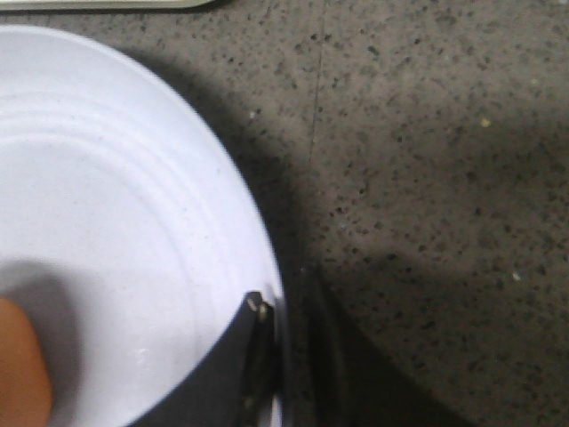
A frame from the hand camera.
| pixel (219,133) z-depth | 161 millimeters |
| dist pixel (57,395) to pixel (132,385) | 29 millimeters |
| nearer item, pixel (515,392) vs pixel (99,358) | Pixel (515,392) |
